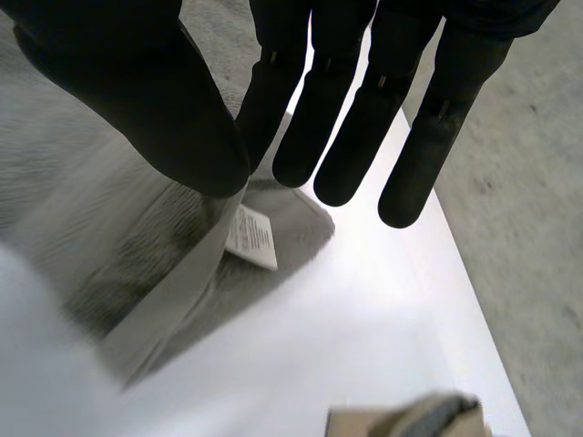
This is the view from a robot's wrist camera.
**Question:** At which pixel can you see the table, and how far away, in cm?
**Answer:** (346, 318), 31.7 cm

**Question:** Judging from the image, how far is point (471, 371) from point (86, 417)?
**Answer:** 44.7 cm.

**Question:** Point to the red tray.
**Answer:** Not in the image.

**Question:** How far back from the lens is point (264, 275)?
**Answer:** 27.0 cm.

